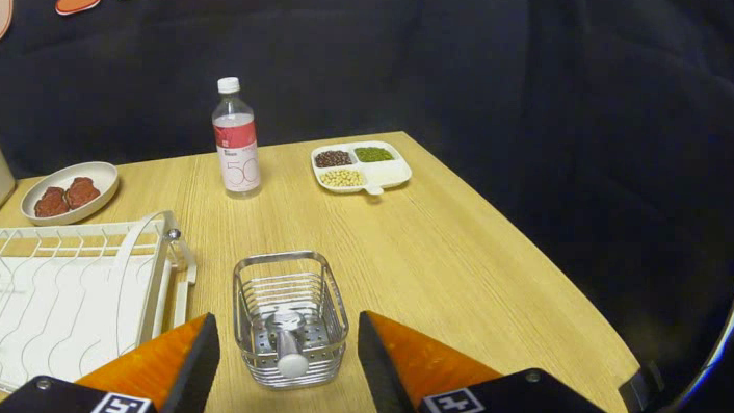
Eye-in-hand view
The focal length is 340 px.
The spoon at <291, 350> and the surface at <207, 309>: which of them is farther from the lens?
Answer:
the surface at <207, 309>
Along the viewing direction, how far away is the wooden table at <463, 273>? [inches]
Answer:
~14.4 inches
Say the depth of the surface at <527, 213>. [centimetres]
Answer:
~85.9 centimetres
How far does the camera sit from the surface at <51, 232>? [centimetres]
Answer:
~27.1 centimetres
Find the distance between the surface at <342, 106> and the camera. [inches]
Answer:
~28.1 inches
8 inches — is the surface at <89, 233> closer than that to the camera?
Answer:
no
